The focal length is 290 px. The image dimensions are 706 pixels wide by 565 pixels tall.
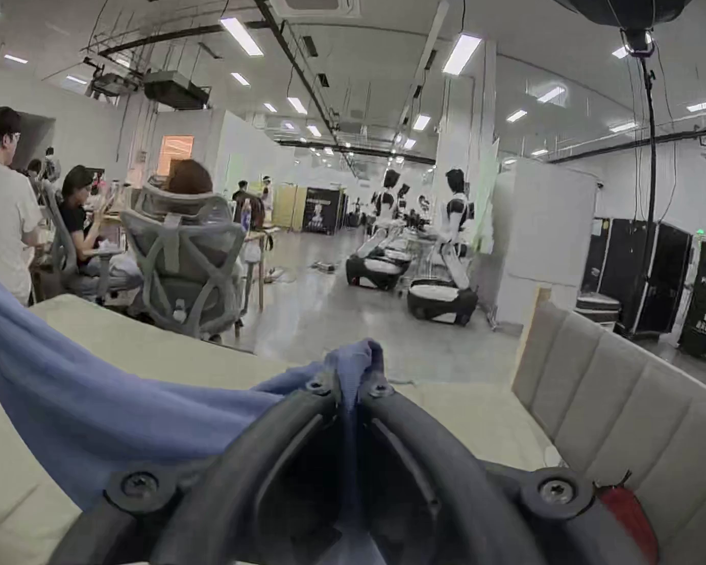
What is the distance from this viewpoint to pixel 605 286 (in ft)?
9.958

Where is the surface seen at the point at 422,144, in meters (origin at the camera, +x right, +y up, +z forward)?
(1.869, 3.606, 6.936)

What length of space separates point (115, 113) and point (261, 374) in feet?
26.726

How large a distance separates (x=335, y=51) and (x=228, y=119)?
121.14 inches

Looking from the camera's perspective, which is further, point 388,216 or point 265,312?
point 388,216

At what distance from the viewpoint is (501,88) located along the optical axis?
4.971 m

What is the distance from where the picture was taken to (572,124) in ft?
17.777

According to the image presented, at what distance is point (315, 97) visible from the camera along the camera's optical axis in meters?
6.118

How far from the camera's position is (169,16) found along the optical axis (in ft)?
10.020

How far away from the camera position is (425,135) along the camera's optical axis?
6.752m

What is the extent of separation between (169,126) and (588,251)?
28.643 ft

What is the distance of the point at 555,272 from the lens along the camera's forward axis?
8.458ft

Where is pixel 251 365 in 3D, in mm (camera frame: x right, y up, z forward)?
(-335, -284, 918)

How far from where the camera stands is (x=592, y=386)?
0.537 meters

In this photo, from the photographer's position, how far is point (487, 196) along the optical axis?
320.0 cm

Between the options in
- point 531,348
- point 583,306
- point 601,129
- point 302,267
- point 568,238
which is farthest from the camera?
point 601,129

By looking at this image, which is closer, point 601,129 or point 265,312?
point 265,312

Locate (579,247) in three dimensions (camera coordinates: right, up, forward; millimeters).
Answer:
(2384, 289, 2449)

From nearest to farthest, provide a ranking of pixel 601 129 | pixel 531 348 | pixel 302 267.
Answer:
pixel 531 348, pixel 302 267, pixel 601 129

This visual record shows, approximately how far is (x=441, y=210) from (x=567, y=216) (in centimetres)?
137.4

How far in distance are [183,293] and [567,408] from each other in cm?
140.9

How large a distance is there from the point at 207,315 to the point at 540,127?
8.287m

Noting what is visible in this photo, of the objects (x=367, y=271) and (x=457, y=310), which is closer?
(x=457, y=310)
